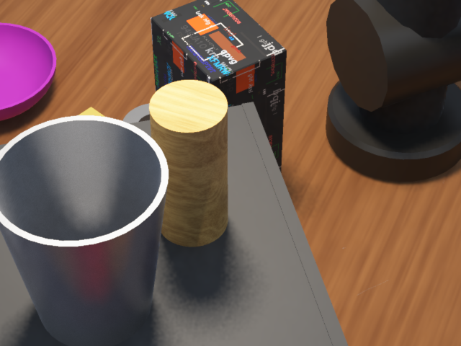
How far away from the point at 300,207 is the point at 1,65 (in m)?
0.333

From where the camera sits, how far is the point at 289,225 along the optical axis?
600mm

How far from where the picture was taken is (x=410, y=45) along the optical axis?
0.855 meters

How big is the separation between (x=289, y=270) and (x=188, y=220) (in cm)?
6.0

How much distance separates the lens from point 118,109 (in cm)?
101.1

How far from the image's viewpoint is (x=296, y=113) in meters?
1.007

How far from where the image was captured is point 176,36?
2.696 ft

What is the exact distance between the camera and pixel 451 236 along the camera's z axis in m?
0.902

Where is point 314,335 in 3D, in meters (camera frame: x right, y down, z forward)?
(0.042, 0.082, 0.549)

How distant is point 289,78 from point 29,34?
0.823 ft

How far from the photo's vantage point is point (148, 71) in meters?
1.049

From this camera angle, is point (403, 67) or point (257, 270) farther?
point (403, 67)

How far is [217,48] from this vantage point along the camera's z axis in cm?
81.2

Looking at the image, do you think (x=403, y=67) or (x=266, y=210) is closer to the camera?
(x=266, y=210)

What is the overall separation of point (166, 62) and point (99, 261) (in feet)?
1.268

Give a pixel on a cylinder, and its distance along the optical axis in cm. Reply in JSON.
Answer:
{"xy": [192, 159], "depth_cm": 54.3}

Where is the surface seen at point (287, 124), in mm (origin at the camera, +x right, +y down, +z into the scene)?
(52, -44, 997)

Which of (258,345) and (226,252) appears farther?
(226,252)
